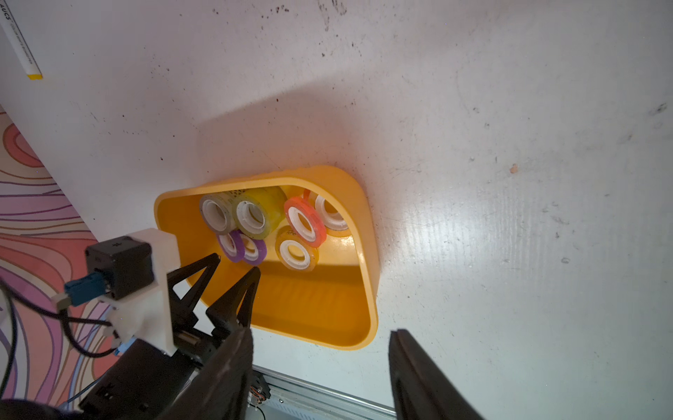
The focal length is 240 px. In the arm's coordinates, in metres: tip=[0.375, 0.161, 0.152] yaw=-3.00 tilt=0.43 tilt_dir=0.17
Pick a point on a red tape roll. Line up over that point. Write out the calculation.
Red tape roll: at (298, 207)
Where the gripper would land: (395, 201)
Gap right in the picture ~ -0.086 m
Gap up in the picture ~ -0.013 m
Picture right, in the arm's axes = (cos(yaw), sin(yaw)) = (cos(-3.00), sin(-3.00)) = (-0.990, -0.141)
Picture up, in the arm's axes = (-sin(yaw), cos(yaw)) = (0.141, -0.990)
Move = gap right * picture right + gap up * picture up = -0.086 * (-0.990, -0.141) + (-0.013) * (0.141, -0.990) = (0.083, 0.025) m
New position = tip + move = (0.375, 0.161) + (0.083, 0.025) = (0.458, 0.186) m
Length of the move = sqrt(0.083**2 + 0.025**2) = 0.087 m
Already lined up (within 0.02 m)? 0.087 >= 0.02, so no
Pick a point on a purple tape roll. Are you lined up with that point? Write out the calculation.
Purple tape roll: at (232, 245)
Where the gripper would land: (395, 201)
Gap right in the picture ~ -0.186 m
Gap up in the picture ~ -0.085 m
Picture right, in the arm's axes = (cos(yaw), sin(yaw)) = (cos(-3.00), sin(-3.00)) = (-0.990, -0.141)
Picture up, in the arm's axes = (-sin(yaw), cos(yaw)) = (0.141, -0.990)
Move = gap right * picture right + gap up * picture up = -0.186 * (-0.990, -0.141) + (-0.085) * (0.141, -0.990) = (0.172, 0.110) m
New position = tip + move = (0.375, 0.161) + (0.172, 0.110) = (0.547, 0.271) m
Length of the move = sqrt(0.172**2 + 0.110**2) = 0.204 m
Lined up (within 0.02 m)? 0.204 >= 0.02, so no
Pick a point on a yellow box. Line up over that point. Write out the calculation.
Yellow box: at (316, 307)
Where the gripper would land: (395, 201)
Gap right in the picture ~ -0.066 m
Gap up in the picture ~ -0.126 m
Picture right, in the arm's axes = (cos(yaw), sin(yaw)) = (cos(-3.00), sin(-3.00)) = (-0.990, -0.141)
Picture up, in the arm's axes = (-sin(yaw), cos(yaw)) = (0.141, -0.990)
Move = gap right * picture right + gap up * picture up = -0.066 * (-0.990, -0.141) + (-0.126) * (0.141, -0.990) = (0.048, 0.134) m
New position = tip + move = (0.375, 0.161) + (0.048, 0.134) = (0.423, 0.295) m
Length of the move = sqrt(0.048**2 + 0.134**2) = 0.142 m
Already lined up (within 0.02 m)? 0.142 >= 0.02, so no
